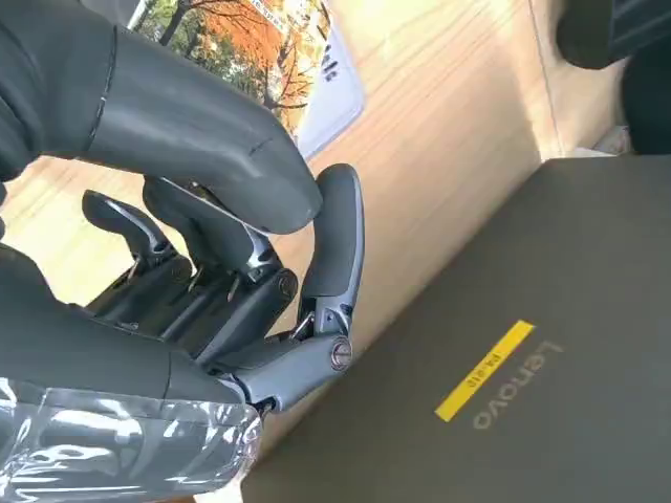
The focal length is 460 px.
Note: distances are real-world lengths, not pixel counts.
The estimated distance from the spot at pixel x=454, y=104 to the spot at pixel x=546, y=61 is 9.8 cm.
Taking depth into account, the spot at pixel x=495, y=262 and the spot at pixel x=629, y=190 are 9.4 cm apart.
The depth of the spot at pixel x=546, y=61 is 36.2 cm.
Comparing the spot at pixel x=649, y=436 and the spot at pixel x=472, y=310, the smaller distance from the camera belongs to the spot at pixel x=649, y=436.
